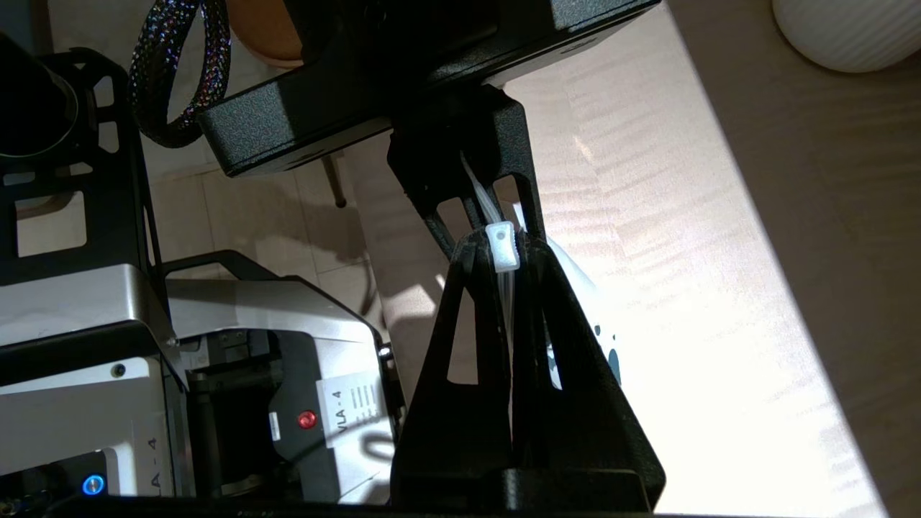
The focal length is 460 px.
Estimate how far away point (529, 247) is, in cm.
11.1
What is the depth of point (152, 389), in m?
0.395
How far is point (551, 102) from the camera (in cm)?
26.6
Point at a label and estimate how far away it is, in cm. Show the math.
Location: (353, 407)
Opposite edges: (346, 375), (358, 438)
Apparent span = √((358 − 346)² + (438 − 375)²) = 64 px
Actual span ≈ 9.7 cm
Distance = focal length × actual span ÷ apparent span = 460 × 9.7 ÷ 64 = 69.7 cm
